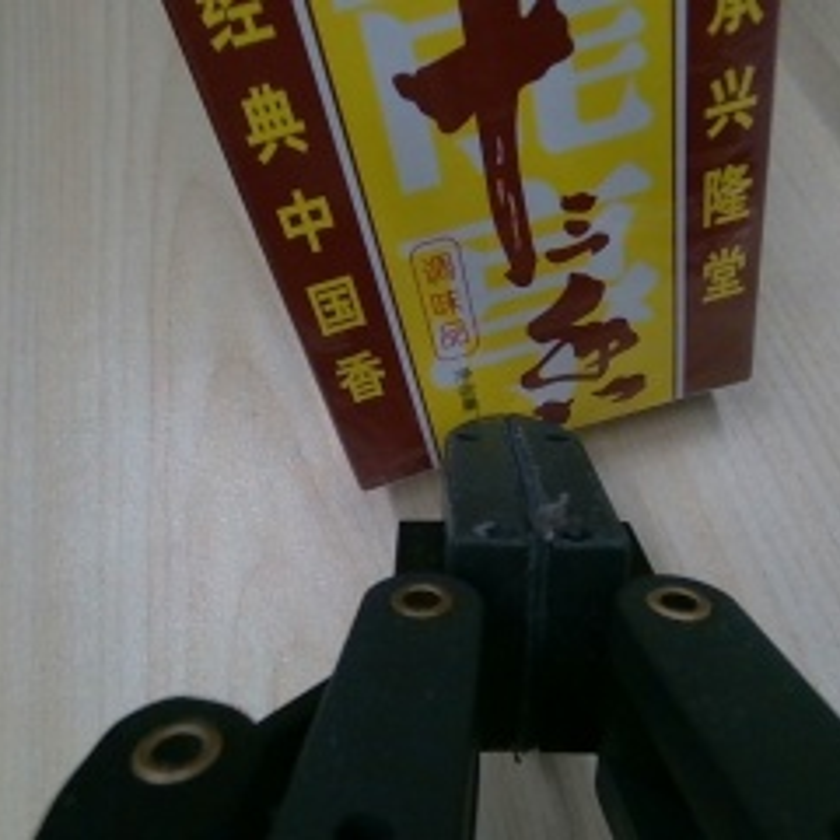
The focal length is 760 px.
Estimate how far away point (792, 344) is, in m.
0.121
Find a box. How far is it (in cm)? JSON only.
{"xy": [495, 152], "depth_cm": 8.5}
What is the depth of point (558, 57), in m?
0.080
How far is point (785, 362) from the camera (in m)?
0.120
